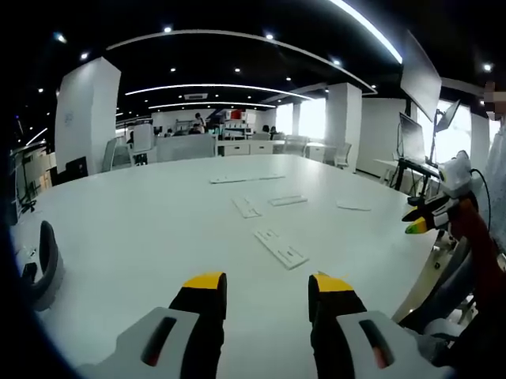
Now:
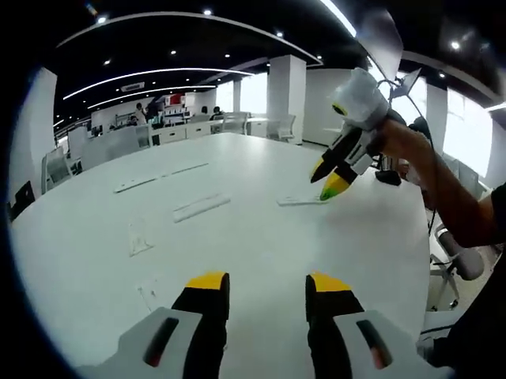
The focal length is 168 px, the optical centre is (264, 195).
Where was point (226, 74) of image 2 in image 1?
[286, 96]
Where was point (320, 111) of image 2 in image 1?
[372, 141]
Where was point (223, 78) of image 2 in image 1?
[283, 100]
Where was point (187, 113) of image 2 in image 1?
[249, 129]
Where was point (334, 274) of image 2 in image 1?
[367, 240]
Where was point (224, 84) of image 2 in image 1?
[284, 105]
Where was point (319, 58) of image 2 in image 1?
[374, 87]
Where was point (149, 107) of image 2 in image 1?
[210, 118]
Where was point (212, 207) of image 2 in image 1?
[296, 202]
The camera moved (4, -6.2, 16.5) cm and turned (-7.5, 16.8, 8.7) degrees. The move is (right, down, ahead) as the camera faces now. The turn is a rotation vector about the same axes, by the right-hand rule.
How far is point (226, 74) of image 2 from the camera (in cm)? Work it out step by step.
Same point in image 1: (286, 96)
Lens distortion: too large to triangulate
Depth ≈ 490.9 cm
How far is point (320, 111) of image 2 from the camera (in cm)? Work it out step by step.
Same point in image 1: (372, 141)
Lens distortion: too large to triangulate
Depth ≈ 444.3 cm
